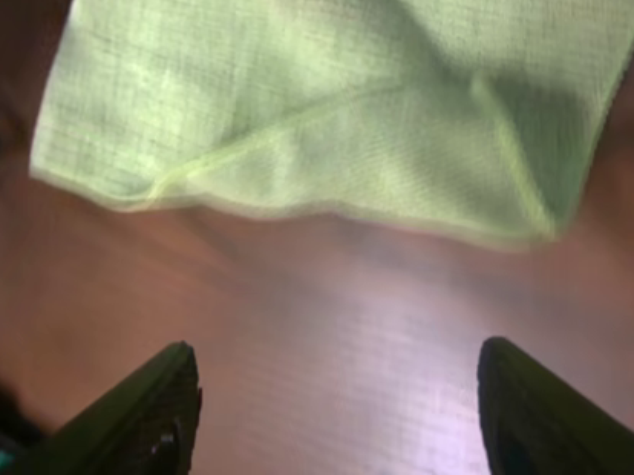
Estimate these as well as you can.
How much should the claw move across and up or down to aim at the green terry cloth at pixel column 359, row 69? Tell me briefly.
Move the gripper 1.1cm right and 3.4cm up.
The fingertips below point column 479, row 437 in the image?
No.
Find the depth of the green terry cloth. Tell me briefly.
I'd say 20.3cm.
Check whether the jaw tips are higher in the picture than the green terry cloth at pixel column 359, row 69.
No.
